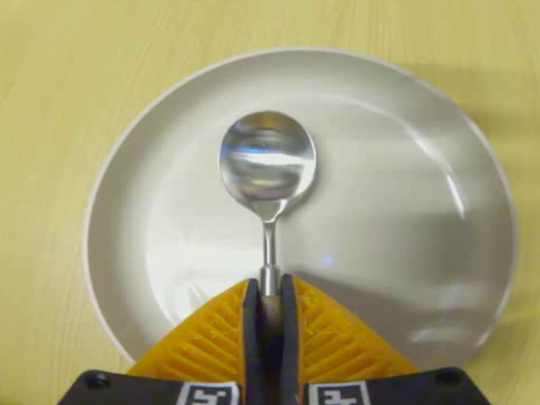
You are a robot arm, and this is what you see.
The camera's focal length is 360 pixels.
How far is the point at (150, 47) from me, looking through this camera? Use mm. I'd say 227 millimeters.
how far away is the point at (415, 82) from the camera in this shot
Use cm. 17.1 centimeters.
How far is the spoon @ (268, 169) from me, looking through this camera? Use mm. 175 millimeters or so.
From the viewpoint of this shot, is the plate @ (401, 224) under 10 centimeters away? No
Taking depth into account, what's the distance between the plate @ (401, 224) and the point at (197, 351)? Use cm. 12.4 centimeters or so.
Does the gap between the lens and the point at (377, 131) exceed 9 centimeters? Yes
